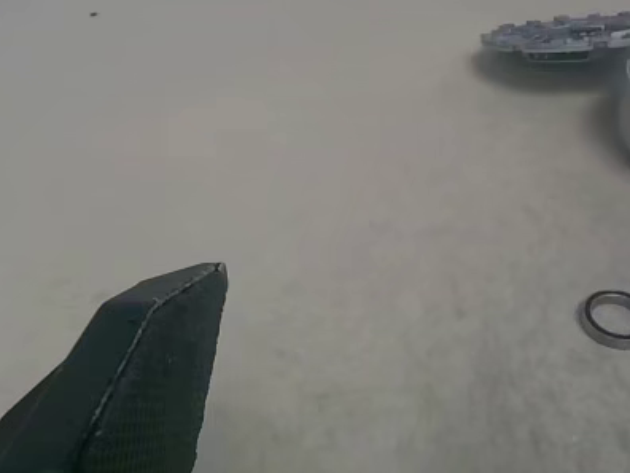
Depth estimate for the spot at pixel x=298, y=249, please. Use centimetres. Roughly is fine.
18 cm
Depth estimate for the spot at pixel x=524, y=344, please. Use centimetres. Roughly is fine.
15 cm
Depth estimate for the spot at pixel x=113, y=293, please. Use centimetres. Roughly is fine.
18 cm
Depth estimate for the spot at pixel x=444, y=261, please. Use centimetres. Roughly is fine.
17 cm
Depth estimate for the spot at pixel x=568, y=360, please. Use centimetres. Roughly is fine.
14 cm
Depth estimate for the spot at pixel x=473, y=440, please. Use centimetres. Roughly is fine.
13 cm
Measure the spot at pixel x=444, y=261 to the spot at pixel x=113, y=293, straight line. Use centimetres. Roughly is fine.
9 cm
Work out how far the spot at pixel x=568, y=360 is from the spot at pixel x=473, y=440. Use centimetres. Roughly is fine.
3 cm
